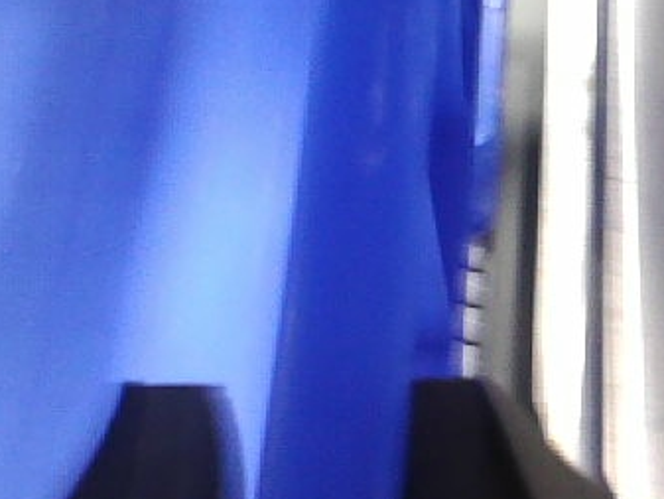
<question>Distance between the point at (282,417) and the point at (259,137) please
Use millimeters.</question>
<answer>~205 millimetres</answer>
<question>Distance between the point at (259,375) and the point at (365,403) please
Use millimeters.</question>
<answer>~176 millimetres</answer>
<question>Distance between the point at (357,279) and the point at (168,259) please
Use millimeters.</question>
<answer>~180 millimetres</answer>
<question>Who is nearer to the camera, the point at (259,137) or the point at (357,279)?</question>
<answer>The point at (357,279)</answer>
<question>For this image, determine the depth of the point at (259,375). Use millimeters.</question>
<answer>~278 millimetres</answer>
